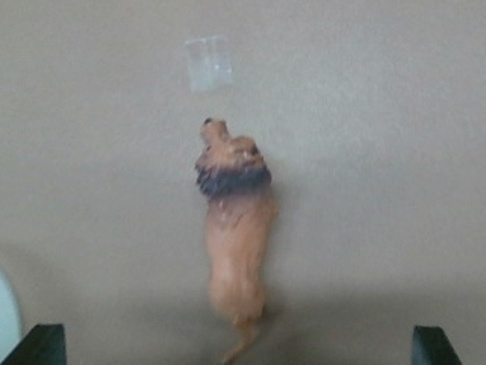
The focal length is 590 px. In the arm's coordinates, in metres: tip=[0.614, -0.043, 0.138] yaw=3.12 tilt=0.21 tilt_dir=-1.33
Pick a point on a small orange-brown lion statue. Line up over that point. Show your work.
Small orange-brown lion statue: pixel (233, 174)
Where the gripper would land: (275, 267)
Error right in the picture ≈ -0.017 m
Error up in the picture ≈ 0.049 m
Picture right, in the arm's axes = (cos(yaw), sin(yaw)) = (cos(3.12), sin(3.12)) = (-1.000, 0.022)
Picture up, in the arm's axes = (-sin(yaw), cos(yaw)) = (-0.022, -1.000)
Move = error right * picture right + error up * picture up = -0.017 * (-1.000, 0.022) + 0.049 * (-0.022, -1.000) = (0.016, -0.049) m
New position = tip + move = (0.614, -0.043) + (0.016, -0.049) = (0.630, -0.092) m
Distance to move = sqrt(0.016^2 + (-0.049)^2) = 0.052 m
Lined up to begin with (within 0.02 m)? 0.052 >= 0.02, so no
